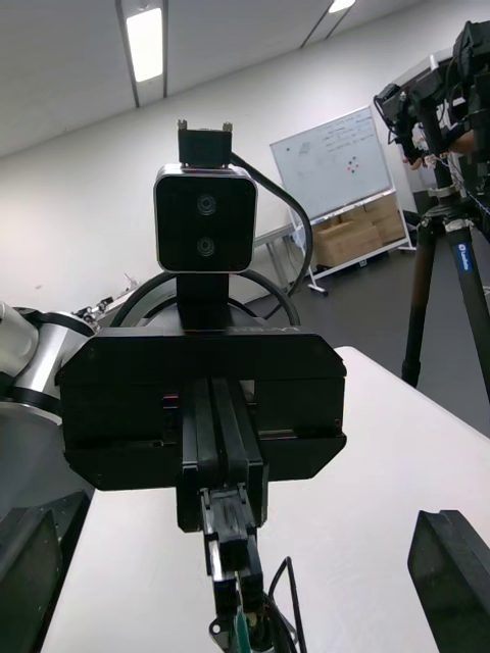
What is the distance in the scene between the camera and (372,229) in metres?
4.556

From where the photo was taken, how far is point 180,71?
4.152m

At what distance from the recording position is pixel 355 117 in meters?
4.194

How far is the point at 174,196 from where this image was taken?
164 millimetres

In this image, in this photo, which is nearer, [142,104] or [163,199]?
[163,199]

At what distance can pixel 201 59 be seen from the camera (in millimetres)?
4094

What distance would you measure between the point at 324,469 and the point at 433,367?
1.854 meters

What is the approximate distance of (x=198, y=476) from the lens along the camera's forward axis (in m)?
0.103

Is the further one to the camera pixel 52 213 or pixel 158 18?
pixel 52 213

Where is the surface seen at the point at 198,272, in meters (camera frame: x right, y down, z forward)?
(-0.019, -0.025, 0.186)

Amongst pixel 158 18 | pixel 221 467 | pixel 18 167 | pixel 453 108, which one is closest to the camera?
pixel 221 467

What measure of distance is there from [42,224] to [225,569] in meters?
5.099

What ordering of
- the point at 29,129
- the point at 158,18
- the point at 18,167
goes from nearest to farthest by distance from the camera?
1. the point at 158,18
2. the point at 29,129
3. the point at 18,167

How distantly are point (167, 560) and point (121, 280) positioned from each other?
4.400m

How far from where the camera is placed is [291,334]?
0.538ft

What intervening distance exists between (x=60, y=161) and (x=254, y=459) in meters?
5.120

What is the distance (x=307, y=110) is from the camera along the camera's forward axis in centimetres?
469.6

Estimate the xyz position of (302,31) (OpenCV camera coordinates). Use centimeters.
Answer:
(68.8, -322.9, 431.3)

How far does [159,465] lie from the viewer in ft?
0.540

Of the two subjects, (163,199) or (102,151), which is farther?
(102,151)

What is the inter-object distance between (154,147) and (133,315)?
4801 mm

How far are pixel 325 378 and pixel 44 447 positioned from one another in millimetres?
3678

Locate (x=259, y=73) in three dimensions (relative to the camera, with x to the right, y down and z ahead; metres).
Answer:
(0.234, -2.911, 4.557)
